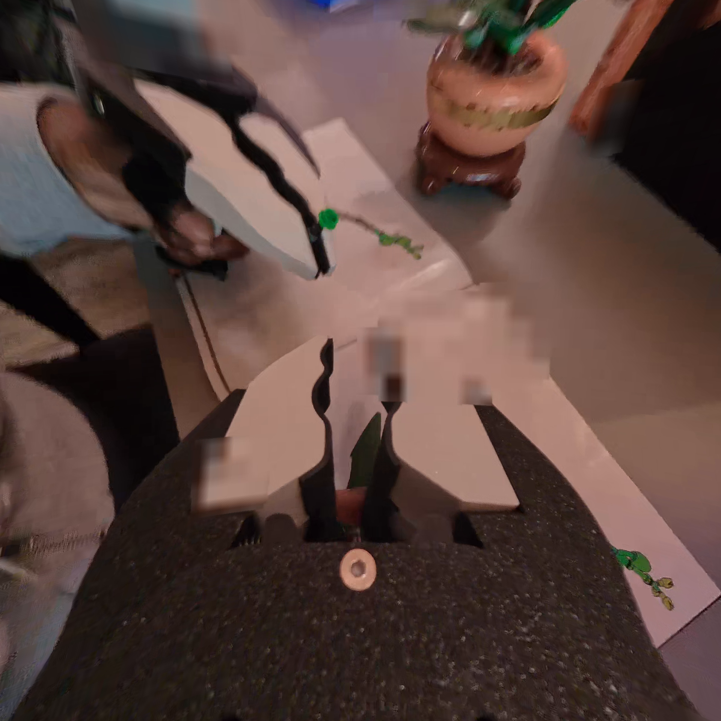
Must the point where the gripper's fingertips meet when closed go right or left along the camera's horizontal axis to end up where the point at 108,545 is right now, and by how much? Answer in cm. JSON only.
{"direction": "left", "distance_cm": 4.5}

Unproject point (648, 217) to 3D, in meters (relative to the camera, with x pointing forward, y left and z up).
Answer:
(0.224, -0.213, 0.105)

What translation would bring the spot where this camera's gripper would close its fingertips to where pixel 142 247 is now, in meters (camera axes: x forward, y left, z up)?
(0.074, 0.155, 0.071)

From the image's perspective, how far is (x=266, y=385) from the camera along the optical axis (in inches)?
3.72

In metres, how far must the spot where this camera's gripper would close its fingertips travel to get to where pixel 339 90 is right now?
0.282

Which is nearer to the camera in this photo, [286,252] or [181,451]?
[181,451]

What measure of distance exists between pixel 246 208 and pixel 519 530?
4.92 inches

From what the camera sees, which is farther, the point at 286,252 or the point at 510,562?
the point at 286,252

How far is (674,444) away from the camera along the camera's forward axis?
0.165 m

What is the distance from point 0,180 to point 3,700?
0.262 meters

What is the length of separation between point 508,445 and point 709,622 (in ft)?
0.544

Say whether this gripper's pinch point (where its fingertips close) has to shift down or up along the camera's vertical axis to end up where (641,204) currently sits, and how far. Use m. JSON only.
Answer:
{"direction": "up", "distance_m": 0.107}

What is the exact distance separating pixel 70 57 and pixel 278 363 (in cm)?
13.0

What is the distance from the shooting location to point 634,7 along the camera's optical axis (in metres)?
0.199

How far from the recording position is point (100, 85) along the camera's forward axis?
0.328 ft

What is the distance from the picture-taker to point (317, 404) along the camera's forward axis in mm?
94

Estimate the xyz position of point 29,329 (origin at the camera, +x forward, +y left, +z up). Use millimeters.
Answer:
(996, 1091, 102)

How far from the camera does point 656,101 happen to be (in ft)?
0.682

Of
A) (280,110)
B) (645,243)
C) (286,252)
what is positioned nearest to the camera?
(286,252)

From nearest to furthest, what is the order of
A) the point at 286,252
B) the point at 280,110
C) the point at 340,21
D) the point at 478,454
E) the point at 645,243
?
the point at 478,454, the point at 286,252, the point at 645,243, the point at 280,110, the point at 340,21

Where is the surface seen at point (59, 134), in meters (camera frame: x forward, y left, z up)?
(0.144, 0.143, 0.108)

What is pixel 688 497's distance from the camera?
6.10 inches

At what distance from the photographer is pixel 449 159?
21.2cm

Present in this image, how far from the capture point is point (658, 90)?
20.5 cm

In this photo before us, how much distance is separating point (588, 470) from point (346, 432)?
130 millimetres

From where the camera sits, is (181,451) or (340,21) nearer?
(181,451)

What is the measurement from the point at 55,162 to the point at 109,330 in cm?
105.8
